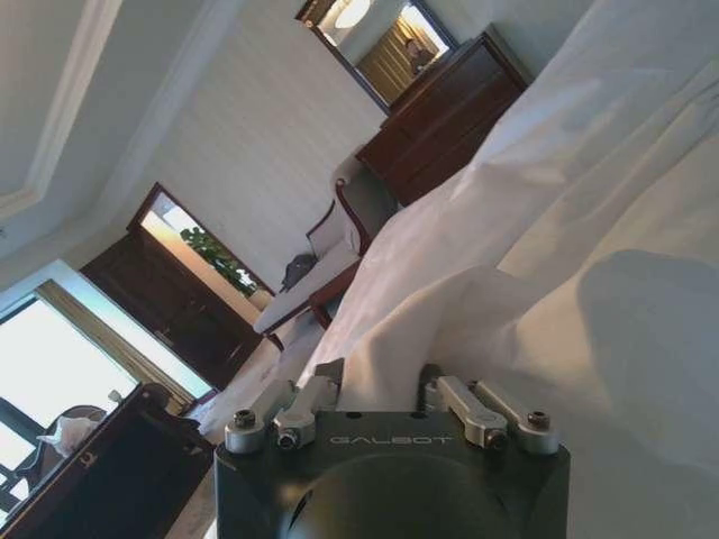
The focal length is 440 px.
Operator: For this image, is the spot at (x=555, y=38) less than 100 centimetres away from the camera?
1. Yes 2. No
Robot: 2.
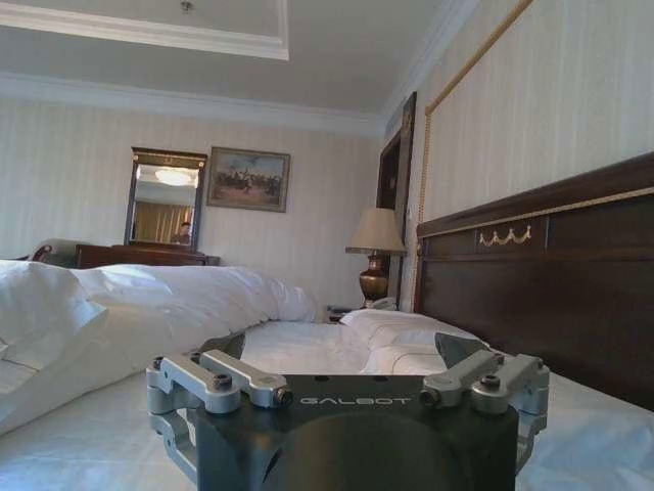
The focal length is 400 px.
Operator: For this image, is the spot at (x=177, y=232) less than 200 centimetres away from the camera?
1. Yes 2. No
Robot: 2.
